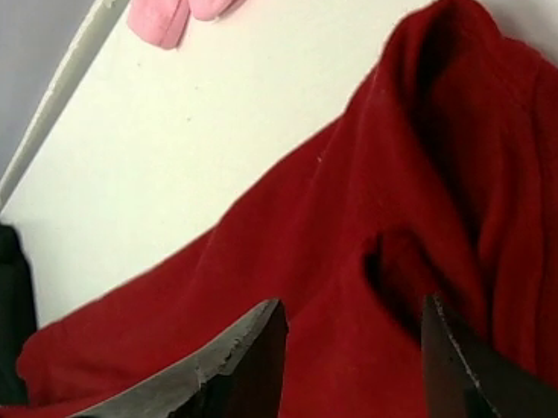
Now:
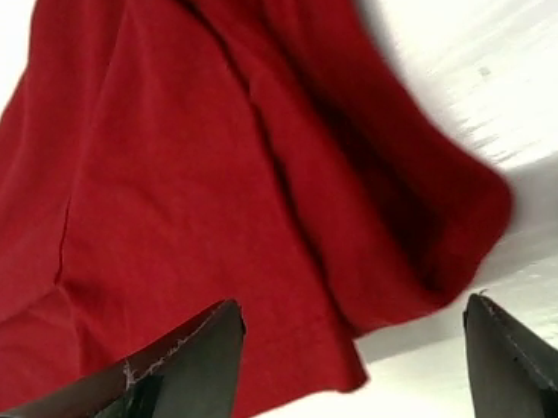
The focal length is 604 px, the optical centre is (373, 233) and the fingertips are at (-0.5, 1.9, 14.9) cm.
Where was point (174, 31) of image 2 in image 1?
[386, 344]
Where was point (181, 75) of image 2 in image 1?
[381, 376]
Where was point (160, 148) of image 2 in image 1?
[337, 406]
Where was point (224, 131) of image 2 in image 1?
out of view
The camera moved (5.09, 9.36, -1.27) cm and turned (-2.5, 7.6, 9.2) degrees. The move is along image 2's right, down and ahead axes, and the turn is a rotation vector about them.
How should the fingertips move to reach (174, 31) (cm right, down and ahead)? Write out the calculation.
Same point in image 1: (386, 344)
Lens distortion: small
Without the rotation = (386, 344) rotated by (2.5, -7.6, -9.2) degrees = (322, 320)
Shift in y = 320 - 31 = 289 px
Pixels from centre = 320 - 233 = 87 px
Depth = (focal length · move down - pixels from centre · move ahead) / shift = (604 · 9.36 - 87 · (-1.27)) / 289 = (5653.44 - (-110.49)) / 289 = 5763.93 / 289 = 19.9 cm
Right of the camera = (x - centre x) · depth / focal length = (174 - 373) · 19.9 / 604 = -6.6 cm
Down from the camera = (y - centre y) · depth / focal length = (31 - 233) · 19.9 / 604 = -6.7 cm
Offset = (right, down, depth) - fingertips = (-6.6, -6.7, 19.9) - (-0.5, 1.9, 14.9) = (-6.1, -8.6, 5.0) cm
If I closed now, would that point be between the fingertips? no
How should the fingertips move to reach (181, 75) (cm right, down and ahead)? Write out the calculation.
Same point in image 1: (381, 376)
Lens distortion: small
Without the rotation = (381, 376) rotated by (2.5, -7.6, -9.2) degrees = (322, 352)
Shift in y = 352 - 75 = 277 px
Pixels from centre = 352 - 233 = 119 px
Depth = (focal length · move down - pixels from centre · move ahead) / shift = (604 · 9.36 - 119 · (-1.27)) / 277 = (5653.44 - (-151.13)) / 277 = 5804.57 / 277 = 21.0 cm
Right of the camera = (x - centre x) · depth / focal length = (181 - 373) · 21.0 / 604 = -6.7 cm
Down from the camera = (y - centre y) · depth / focal length = (75 - 233) · 21.0 / 604 = -5.5 cm
Offset = (right, down, depth) - fingertips = (-6.7, -5.5, 21.0) - (-0.5, 1.9, 14.9) = (-6.2, -7.4, 6.1) cm
If I closed now, would that point be between the fingertips? no
